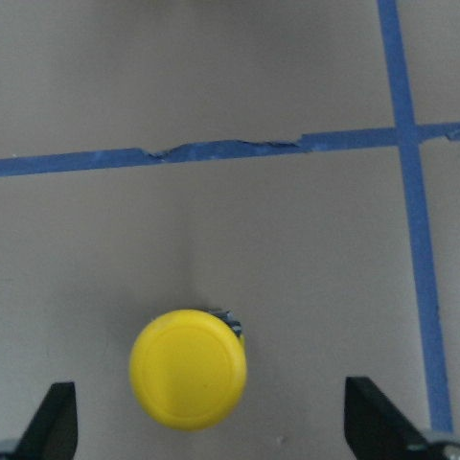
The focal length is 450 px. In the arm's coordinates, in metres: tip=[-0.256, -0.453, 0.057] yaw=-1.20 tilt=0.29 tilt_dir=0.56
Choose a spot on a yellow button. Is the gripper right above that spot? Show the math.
Yellow button: pixel (188, 366)
Going straight down, the gripper lands at: (207, 385)
Offset right in the picture ~ -0.007 m
Offset up in the picture ~ 0.007 m
Picture right, in the arm's axes = (cos(yaw), sin(yaw)) = (cos(-1.20), sin(-1.20)) = (0.362, -0.932)
Picture up, in the arm's axes = (-sin(yaw), cos(yaw)) = (0.932, 0.362)
Move = offset right * picture right + offset up * picture up = -0.007 * (0.362, -0.932) + 0.007 * (0.932, 0.362) = (0.004, 0.009) m
New position = tip + move = (-0.256, -0.453) + (0.004, 0.009) = (-0.252, -0.444) m
Distance to move = sqrt(0.004**2 + 0.009**2) = 0.010 m
Lined up (within 0.02 m)? 0.010 < 0.02, so yes
